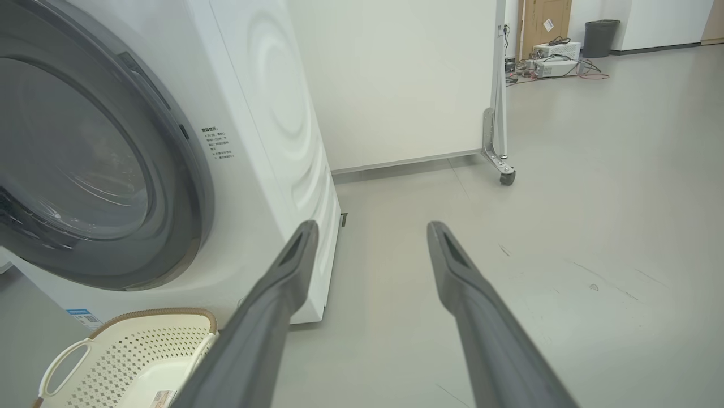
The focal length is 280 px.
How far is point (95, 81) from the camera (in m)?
0.31
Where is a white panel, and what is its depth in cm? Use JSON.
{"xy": [396, 85], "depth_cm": 97.0}
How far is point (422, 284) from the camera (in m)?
0.72
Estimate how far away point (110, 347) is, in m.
0.59
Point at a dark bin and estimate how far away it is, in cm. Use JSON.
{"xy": [597, 35], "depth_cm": 244.5}
